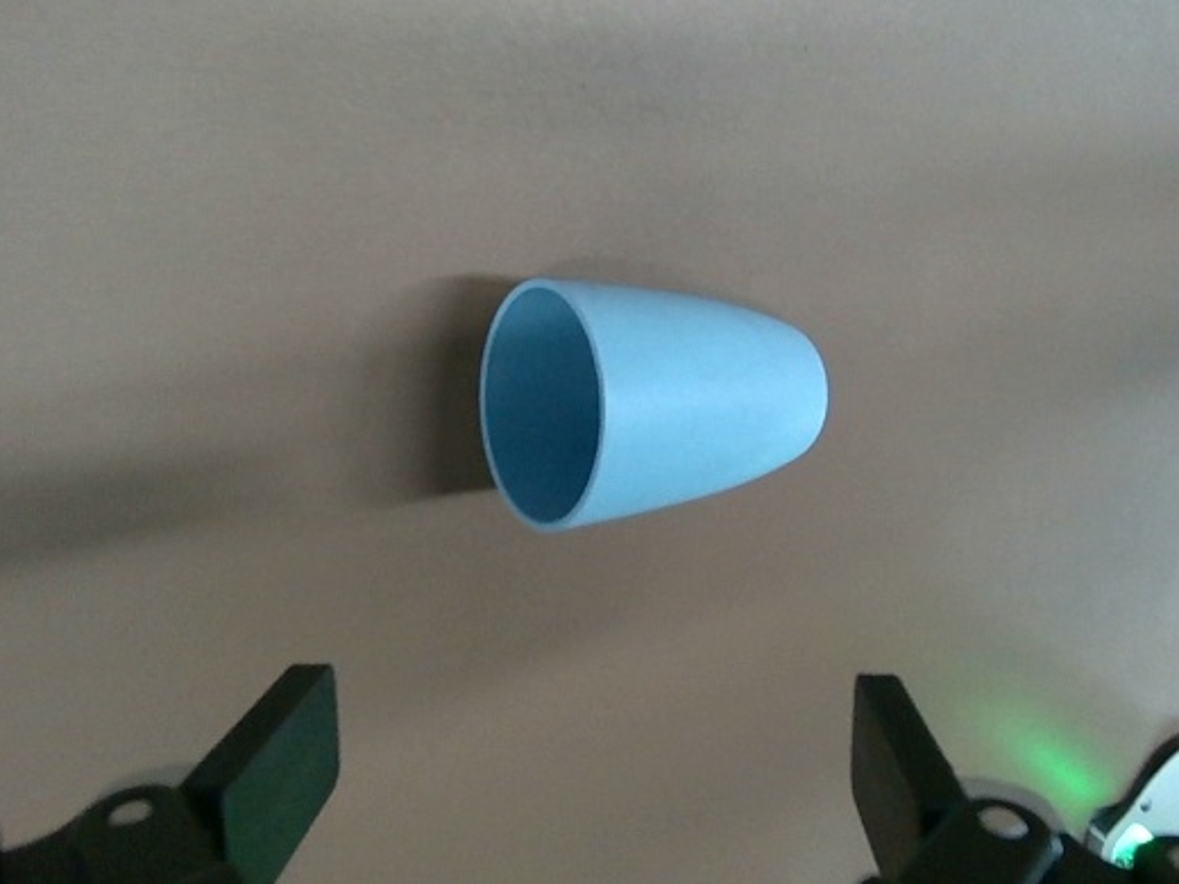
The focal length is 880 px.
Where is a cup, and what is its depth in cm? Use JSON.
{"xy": [631, 402], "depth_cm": 21.8}
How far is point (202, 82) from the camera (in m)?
0.22
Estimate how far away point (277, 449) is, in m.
0.26
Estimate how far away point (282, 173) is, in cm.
23.6
